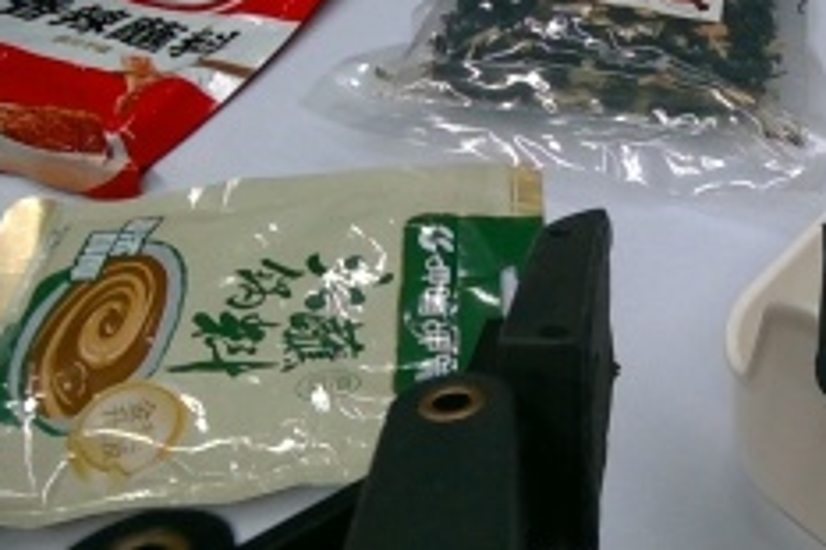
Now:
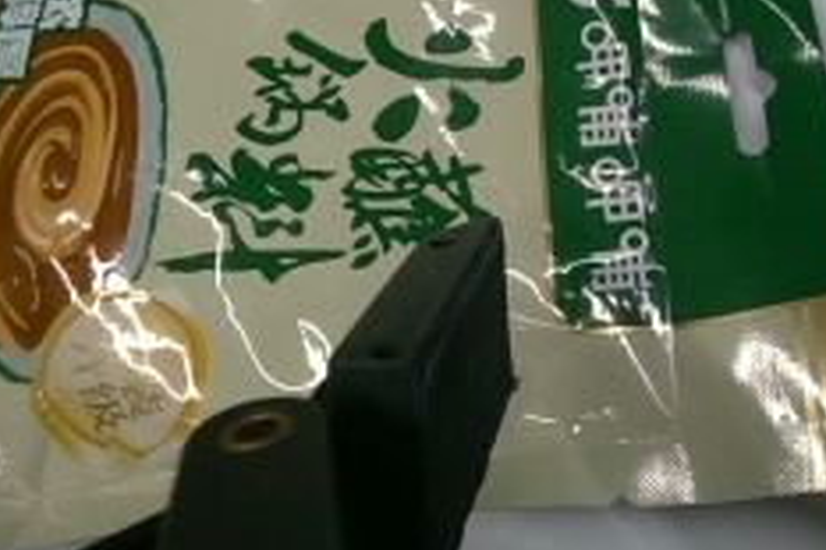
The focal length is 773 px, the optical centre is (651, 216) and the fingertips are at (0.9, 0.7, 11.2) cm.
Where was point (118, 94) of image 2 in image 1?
[156, 285]
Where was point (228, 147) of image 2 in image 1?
[219, 310]
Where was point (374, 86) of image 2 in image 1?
[307, 284]
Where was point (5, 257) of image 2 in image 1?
[66, 367]
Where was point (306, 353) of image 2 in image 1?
[245, 414]
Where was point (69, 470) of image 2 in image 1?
[77, 488]
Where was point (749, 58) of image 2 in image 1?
[513, 276]
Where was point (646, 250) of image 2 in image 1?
[448, 364]
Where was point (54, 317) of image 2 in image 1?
[92, 398]
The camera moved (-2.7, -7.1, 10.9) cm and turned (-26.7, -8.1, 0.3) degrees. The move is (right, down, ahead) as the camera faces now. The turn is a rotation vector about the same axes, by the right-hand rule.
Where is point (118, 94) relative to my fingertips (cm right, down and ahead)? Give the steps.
In image 1: (156, 285)
Lens distortion: small
Without the rotation = (156, 285) rotated by (26.7, 8.1, -0.3) degrees = (272, -79)
Disparity in y = -79 - 94 = -173 px
Pixels from centre = -79 - 216 = -295 px
Depth = (focal length * move down - pixels from centre * move ahead) / disparity = (773 * (-7.1) - (-295) * 10.9) / (-173) = (-5488.3 - (-3215.5)) / (-173) = -2272.8 / (-173) = 13.1 cm
Right of the camera = (x - centre x) * depth / focal length = (118 - 651) * 13.1 / 773 = -9.0 cm
Down from the camera = (y - centre y) * depth / focal length = (94 - 216) * 13.1 / 773 = -2.1 cm
From the fingertips = (right, down, depth) - fingertips = (-9.0, -2.1, 13.1) - (0.9, 0.7, 11.2) = (-9.9, -2.8, 1.9) cm
Between the fingers? no
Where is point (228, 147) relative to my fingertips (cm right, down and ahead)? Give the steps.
In image 1: (219, 310)
Lens distortion: small
Without the rotation = (219, 310) rotated by (26.7, 8.1, -0.3) degrees = (335, -54)
Disparity in y = -54 - 147 = -201 px
Pixels from centre = -54 - 216 = -270 px
Depth = (focal length * move down - pixels from centre * move ahead) / disparity = (773 * (-7.1) - (-270) * 10.9) / (-201) = (-5488.3 - (-2943)) / (-201) = -2545.3 / (-201) = 12.7 cm
Right of the camera = (x - centre x) * depth / focal length = (228 - 651) * 12.7 / 773 = -6.9 cm
Down from the camera = (y - centre y) * depth / focal length = (147 - 216) * 12.7 / 773 = -1.1 cm
From the fingertips = (right, down, depth) - fingertips = (-6.9, -1.1, 12.7) - (0.9, 0.7, 11.2) = (-7.8, -1.8, 1.5) cm
Between the fingers? no
